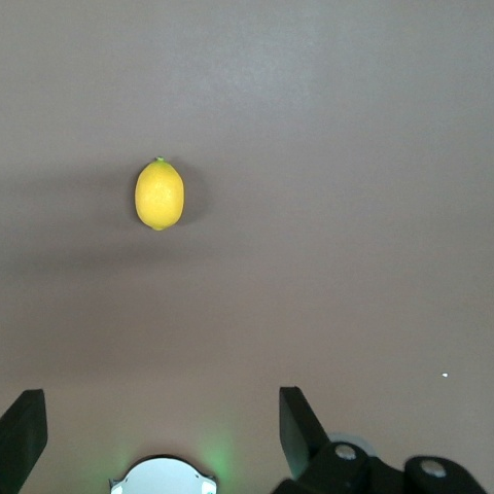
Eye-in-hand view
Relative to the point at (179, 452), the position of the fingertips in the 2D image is higher.
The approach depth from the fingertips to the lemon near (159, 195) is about 329 millimetres.
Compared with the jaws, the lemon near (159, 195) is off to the left.
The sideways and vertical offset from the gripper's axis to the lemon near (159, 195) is 23 millimetres left and 87 millimetres up.
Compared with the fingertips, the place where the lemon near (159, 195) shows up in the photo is higher.
